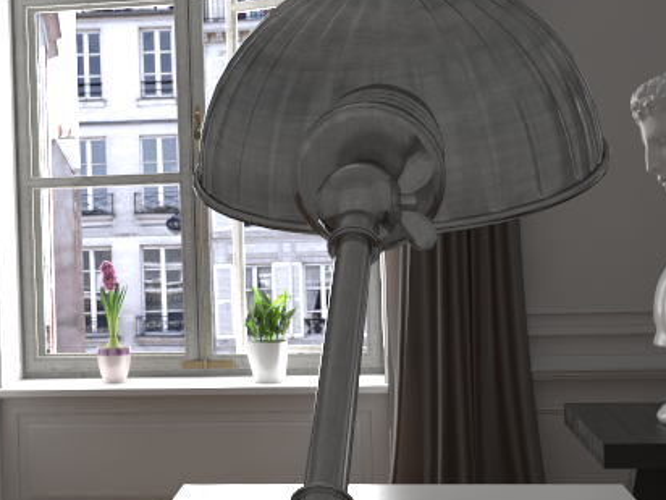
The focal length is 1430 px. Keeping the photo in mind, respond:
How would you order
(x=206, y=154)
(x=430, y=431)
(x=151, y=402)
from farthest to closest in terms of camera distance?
(x=151, y=402) → (x=430, y=431) → (x=206, y=154)

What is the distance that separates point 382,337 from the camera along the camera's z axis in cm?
566

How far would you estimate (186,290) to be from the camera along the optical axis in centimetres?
566

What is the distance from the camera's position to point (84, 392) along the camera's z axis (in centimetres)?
532

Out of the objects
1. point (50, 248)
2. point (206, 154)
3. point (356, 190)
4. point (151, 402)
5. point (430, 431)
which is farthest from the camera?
point (50, 248)

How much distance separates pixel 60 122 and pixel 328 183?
806 centimetres

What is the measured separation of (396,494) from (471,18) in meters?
2.27

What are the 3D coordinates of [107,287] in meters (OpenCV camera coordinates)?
(-0.88, 0.15, 5.51)

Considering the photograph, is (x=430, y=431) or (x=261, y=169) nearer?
(x=261, y=169)

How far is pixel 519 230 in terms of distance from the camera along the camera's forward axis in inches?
194

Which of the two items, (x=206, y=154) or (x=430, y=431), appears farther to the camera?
(x=430, y=431)

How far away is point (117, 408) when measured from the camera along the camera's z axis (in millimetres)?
5374

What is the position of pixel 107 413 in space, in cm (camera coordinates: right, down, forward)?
(-85, 62, 538)

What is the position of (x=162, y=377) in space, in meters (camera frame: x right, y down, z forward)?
(-0.68, 0.51, 5.65)

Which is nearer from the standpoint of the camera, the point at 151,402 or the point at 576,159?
the point at 576,159

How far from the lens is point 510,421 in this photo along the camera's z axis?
4.86 m

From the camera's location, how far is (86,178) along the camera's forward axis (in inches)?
223

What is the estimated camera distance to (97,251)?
8.50m

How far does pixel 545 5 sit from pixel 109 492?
2.38 m

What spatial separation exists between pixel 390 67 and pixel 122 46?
798cm

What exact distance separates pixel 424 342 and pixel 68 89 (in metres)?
4.26

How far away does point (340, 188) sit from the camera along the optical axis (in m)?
0.59

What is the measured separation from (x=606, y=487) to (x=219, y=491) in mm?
779
